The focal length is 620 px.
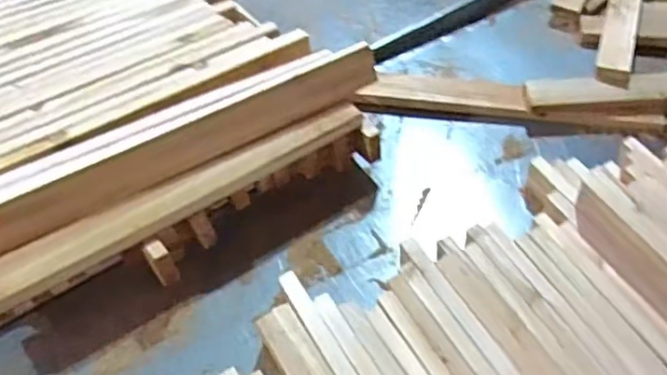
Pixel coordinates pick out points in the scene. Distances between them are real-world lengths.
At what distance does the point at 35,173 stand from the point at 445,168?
1.520 feet

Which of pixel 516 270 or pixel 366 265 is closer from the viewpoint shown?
pixel 516 270

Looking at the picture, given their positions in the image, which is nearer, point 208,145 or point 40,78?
point 208,145

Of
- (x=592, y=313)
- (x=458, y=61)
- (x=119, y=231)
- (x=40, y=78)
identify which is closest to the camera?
(x=592, y=313)

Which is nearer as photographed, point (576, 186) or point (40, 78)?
point (576, 186)

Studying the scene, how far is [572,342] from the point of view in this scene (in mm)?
594

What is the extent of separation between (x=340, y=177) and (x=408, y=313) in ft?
0.707

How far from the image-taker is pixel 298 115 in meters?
0.757

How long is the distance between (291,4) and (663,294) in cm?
70.2

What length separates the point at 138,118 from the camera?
0.754 meters

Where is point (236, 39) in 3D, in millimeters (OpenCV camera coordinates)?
(-116, -187, 831)

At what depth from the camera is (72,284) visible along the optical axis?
73.2 cm

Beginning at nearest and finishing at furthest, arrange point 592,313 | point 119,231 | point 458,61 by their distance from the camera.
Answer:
point 592,313, point 119,231, point 458,61

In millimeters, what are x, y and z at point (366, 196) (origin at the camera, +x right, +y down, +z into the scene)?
(45, 12, 797)

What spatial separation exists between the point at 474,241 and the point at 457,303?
84mm

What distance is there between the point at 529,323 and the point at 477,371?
77mm

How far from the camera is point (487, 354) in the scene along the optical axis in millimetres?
596

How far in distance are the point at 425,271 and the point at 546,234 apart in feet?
0.503

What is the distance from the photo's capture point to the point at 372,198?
2.611ft

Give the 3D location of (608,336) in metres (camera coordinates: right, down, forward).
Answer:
(0.284, 0.154, 0.594)

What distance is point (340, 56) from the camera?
772mm

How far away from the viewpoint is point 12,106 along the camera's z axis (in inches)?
30.84

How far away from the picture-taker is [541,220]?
705mm
